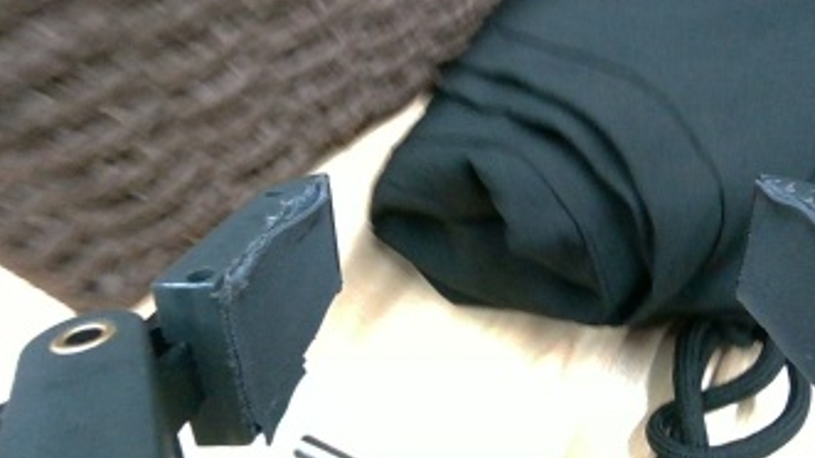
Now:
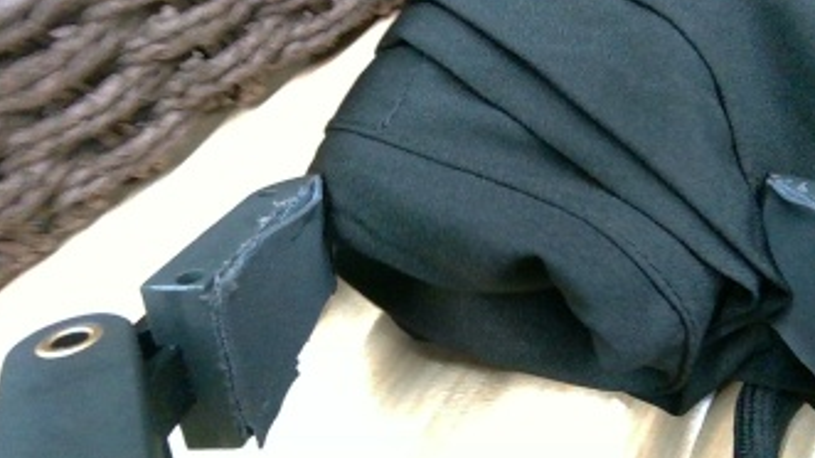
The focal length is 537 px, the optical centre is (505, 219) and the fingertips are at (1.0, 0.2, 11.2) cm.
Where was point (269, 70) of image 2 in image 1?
[361, 123]
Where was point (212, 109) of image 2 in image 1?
[322, 150]
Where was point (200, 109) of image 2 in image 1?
[316, 149]
